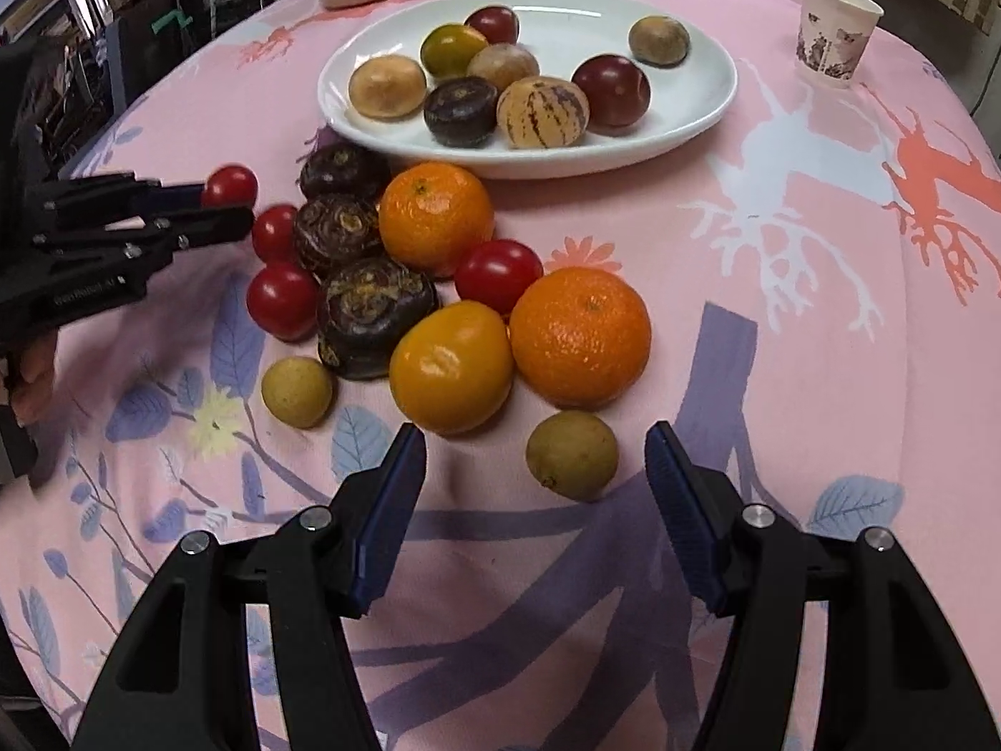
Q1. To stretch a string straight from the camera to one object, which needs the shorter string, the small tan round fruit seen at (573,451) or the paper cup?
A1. the small tan round fruit

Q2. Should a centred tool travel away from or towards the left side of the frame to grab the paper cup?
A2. away from

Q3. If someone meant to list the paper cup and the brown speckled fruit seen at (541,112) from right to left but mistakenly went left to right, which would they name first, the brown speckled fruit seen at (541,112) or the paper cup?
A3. the brown speckled fruit

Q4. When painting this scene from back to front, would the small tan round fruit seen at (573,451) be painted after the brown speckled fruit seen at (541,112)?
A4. yes

